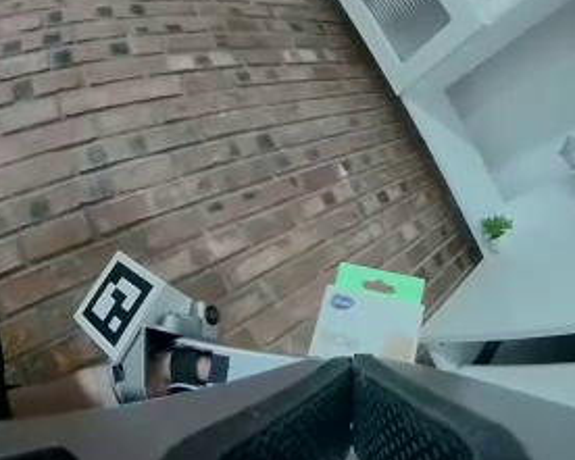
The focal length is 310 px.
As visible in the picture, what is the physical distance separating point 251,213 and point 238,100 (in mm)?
270

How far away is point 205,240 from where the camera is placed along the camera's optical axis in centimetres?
58.7

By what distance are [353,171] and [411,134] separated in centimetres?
33.2

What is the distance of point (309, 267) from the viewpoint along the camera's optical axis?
0.663 meters

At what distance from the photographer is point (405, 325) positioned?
20.2 centimetres

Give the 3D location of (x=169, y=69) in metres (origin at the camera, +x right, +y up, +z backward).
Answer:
(-0.269, 0.342, -0.639)

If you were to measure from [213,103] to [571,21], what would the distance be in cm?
96.9

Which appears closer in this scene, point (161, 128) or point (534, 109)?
point (161, 128)

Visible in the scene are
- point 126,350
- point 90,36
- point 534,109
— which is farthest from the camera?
point 534,109

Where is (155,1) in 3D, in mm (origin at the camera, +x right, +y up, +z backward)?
(-352, 550, -660)

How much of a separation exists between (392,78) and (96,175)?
728mm

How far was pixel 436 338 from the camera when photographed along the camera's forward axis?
21.03 inches

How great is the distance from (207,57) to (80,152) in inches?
14.32

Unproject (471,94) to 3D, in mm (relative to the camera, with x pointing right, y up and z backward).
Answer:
(581, 435, -836)

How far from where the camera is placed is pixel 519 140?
773mm

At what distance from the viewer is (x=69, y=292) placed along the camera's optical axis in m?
0.466

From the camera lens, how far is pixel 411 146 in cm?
93.3

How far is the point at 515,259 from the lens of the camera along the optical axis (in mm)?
614

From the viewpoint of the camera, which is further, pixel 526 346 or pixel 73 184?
pixel 526 346

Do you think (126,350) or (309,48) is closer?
(126,350)

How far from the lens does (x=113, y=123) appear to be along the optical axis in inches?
22.05

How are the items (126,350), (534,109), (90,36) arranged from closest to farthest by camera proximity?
1. (126,350)
2. (90,36)
3. (534,109)

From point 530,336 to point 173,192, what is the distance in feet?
2.098
